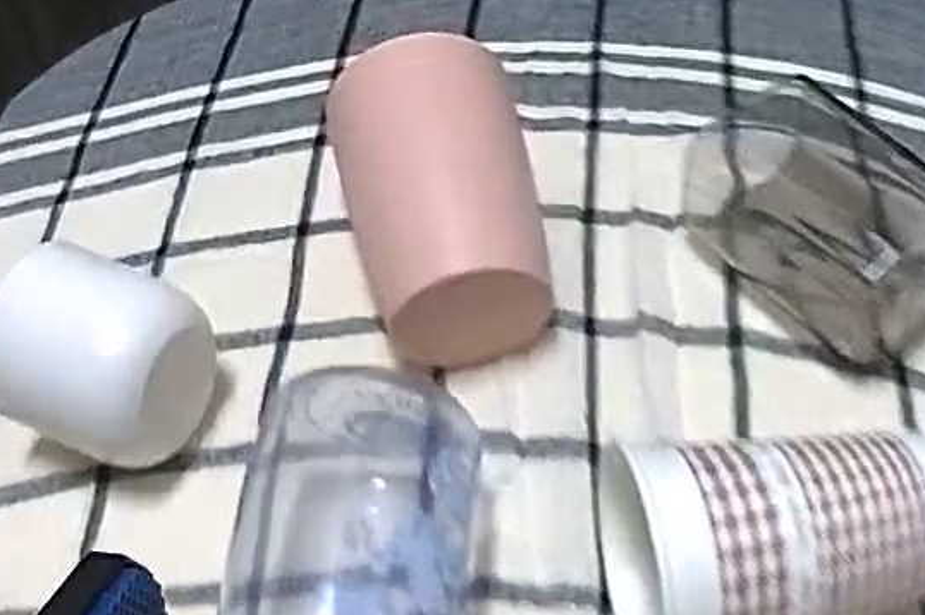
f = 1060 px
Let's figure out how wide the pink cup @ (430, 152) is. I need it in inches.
2.5 inches.
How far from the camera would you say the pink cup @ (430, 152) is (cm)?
35.3 centimeters.
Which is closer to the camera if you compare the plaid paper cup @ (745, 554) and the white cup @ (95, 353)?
The plaid paper cup.
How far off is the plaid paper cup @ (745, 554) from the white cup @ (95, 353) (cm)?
20.3 centimeters.
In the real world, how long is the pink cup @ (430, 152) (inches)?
4.7 inches.
